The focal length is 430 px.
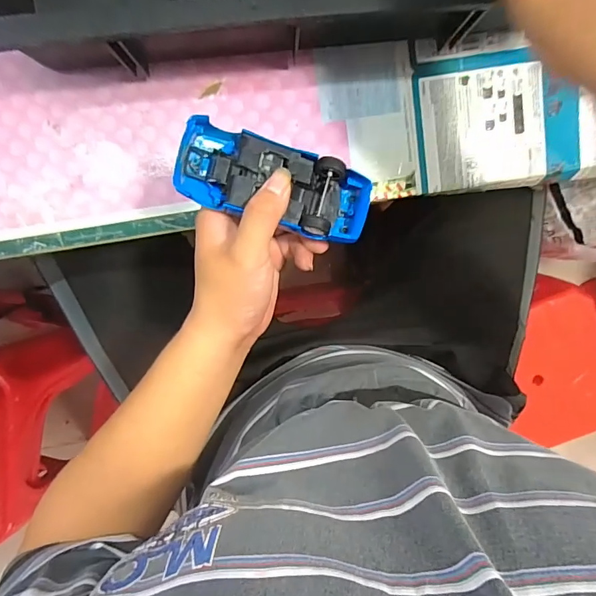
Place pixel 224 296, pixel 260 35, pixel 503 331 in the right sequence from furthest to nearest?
pixel 503 331
pixel 260 35
pixel 224 296

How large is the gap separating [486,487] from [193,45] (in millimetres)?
398

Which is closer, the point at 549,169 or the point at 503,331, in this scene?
the point at 549,169

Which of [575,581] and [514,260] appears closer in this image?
[575,581]

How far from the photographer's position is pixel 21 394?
0.66 metres

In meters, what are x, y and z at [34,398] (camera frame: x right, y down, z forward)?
(-0.428, 0.166, 0.687)

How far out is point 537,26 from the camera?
0.23 m

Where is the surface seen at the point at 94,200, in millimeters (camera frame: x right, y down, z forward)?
(-180, -84, 388)

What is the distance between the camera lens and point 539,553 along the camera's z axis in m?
0.19

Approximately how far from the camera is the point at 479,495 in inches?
9.16

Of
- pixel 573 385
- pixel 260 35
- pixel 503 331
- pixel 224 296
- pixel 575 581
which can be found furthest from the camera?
pixel 573 385

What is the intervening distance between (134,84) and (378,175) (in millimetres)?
225

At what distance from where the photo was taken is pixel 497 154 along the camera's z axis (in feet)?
1.31

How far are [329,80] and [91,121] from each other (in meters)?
0.21

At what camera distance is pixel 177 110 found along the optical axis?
1.259ft

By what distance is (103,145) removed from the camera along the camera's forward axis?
380 millimetres

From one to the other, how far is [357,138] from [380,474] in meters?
0.28

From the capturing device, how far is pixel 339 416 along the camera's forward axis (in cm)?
31.1

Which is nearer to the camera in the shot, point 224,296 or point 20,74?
point 224,296

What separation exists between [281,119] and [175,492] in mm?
331

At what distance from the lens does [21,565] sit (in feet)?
0.93

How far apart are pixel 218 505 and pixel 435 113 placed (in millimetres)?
367

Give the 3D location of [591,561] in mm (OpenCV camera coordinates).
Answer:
(131, 118, 180)
